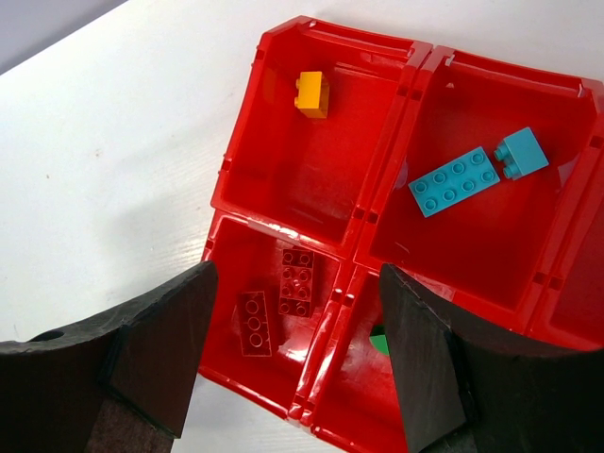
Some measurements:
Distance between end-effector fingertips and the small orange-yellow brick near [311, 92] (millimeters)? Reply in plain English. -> About 210 mm from the small orange-yellow brick near [311, 92].
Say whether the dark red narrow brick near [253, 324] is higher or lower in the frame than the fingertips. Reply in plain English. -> The dark red narrow brick near [253, 324] is lower in the frame.
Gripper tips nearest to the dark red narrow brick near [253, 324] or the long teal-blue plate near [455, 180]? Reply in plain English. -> The long teal-blue plate is nearer.
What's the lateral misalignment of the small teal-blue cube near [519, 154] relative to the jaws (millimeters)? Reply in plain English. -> My estimate is 159 mm to the right.
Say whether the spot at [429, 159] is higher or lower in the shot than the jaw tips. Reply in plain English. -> The spot at [429, 159] is higher in the shot.
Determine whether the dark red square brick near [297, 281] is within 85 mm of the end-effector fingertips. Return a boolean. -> false
